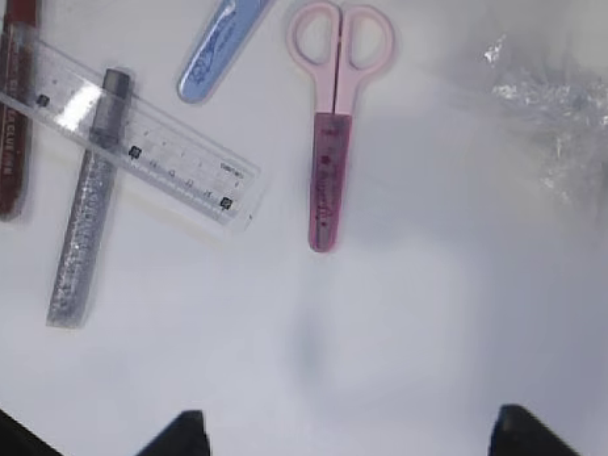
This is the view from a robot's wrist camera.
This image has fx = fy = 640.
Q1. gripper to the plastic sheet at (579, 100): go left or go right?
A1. right

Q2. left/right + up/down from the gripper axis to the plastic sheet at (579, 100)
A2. right by 12.1 cm and up by 2.6 cm

